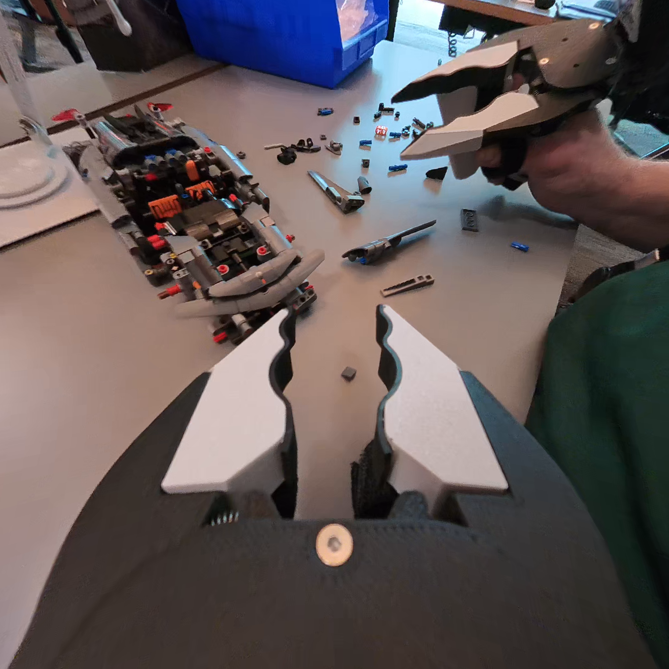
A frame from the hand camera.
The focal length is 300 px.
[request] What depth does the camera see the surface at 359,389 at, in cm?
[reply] 20.5 centimeters
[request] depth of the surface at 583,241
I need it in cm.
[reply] 146.9 centimeters
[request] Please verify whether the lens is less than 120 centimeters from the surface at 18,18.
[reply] no
